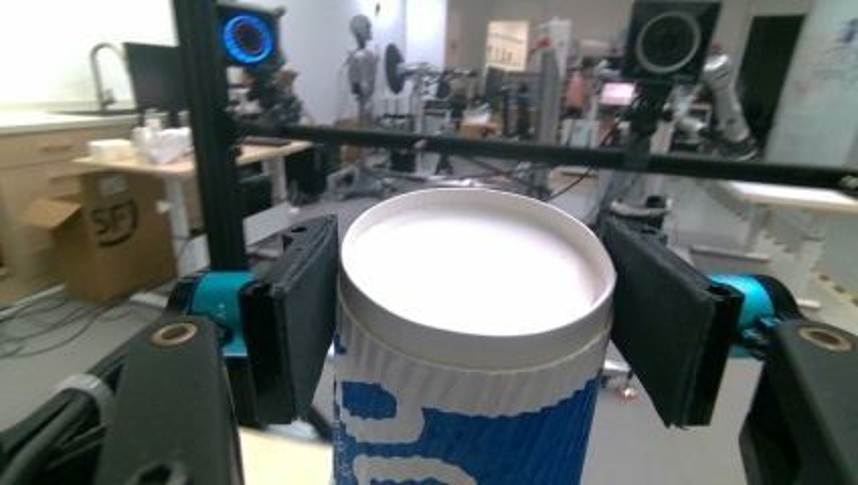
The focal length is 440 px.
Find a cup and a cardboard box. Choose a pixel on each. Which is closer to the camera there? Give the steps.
Cup: at (466, 403), depth ~ 7.0 cm
Cardboard box: at (92, 243), depth ~ 199.8 cm
Compare the depths: 7.0 < 199.8
Closer: cup
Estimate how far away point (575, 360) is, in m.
0.074
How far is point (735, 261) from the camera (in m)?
3.013
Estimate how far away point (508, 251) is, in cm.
9.7
